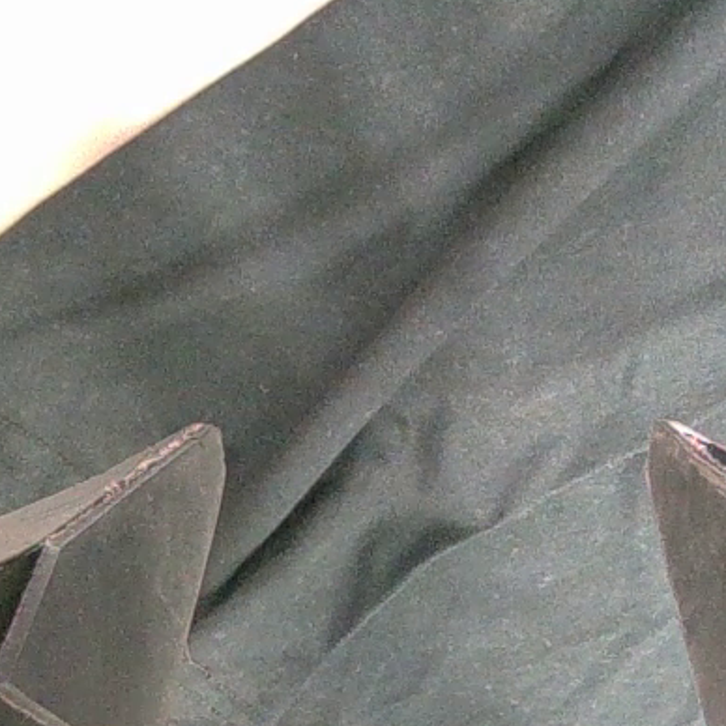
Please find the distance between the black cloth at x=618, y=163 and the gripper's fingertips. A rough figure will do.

0.08 metres away.

